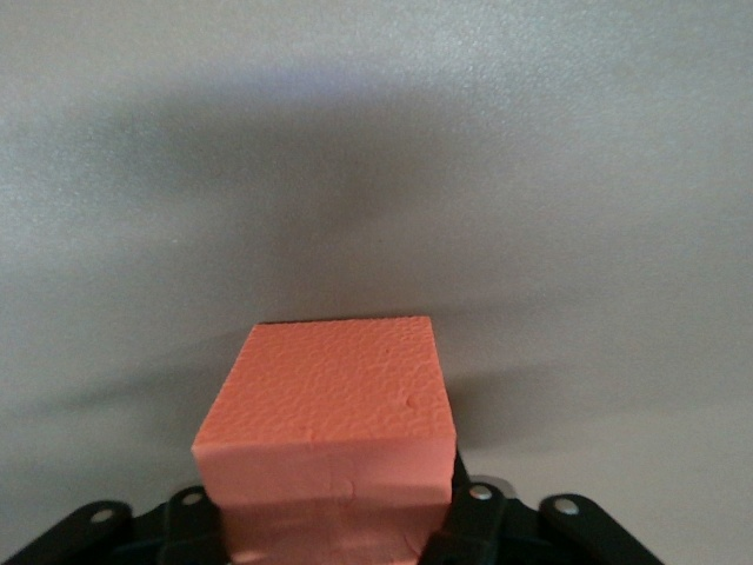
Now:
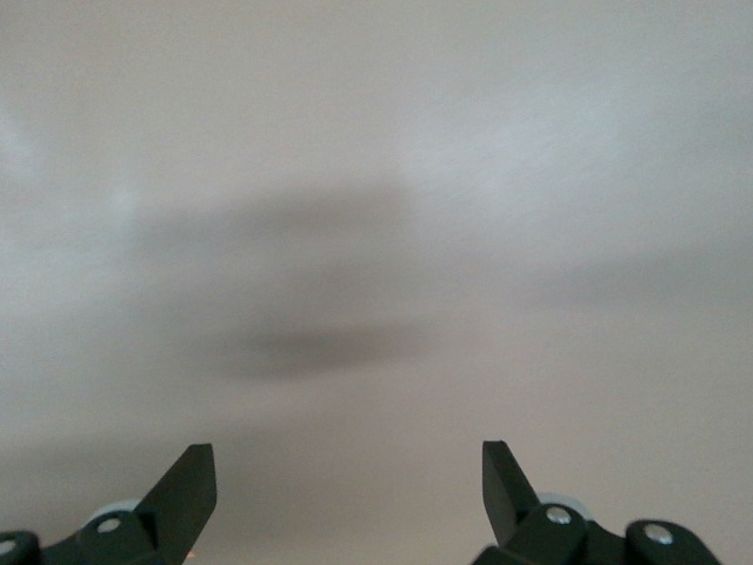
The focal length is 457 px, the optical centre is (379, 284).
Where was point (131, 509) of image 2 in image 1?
on the gripper
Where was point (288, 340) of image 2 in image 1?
out of view
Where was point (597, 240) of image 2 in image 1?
[91, 81]
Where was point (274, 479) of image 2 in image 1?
out of view
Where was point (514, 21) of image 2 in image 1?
out of view
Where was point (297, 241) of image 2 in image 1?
out of view
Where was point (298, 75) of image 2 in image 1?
out of view
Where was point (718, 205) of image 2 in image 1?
out of view
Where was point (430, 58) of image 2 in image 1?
out of view
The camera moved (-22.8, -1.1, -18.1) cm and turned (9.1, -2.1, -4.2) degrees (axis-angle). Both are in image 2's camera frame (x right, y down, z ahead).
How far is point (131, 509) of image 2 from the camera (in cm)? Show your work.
Same point in image 1: it moves with the camera, so can't triangulate
Depth by eye ≈ 11.1 cm
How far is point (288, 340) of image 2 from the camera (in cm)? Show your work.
Same point in image 1: out of view, so can't triangulate
Depth by eye ≈ 35.4 cm
